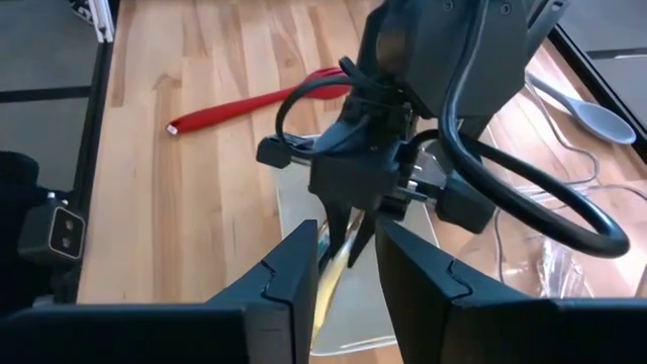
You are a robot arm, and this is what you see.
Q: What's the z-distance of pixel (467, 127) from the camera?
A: 39.8 cm
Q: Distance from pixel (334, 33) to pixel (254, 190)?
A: 30.9 cm
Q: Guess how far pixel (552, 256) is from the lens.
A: 37.9 cm
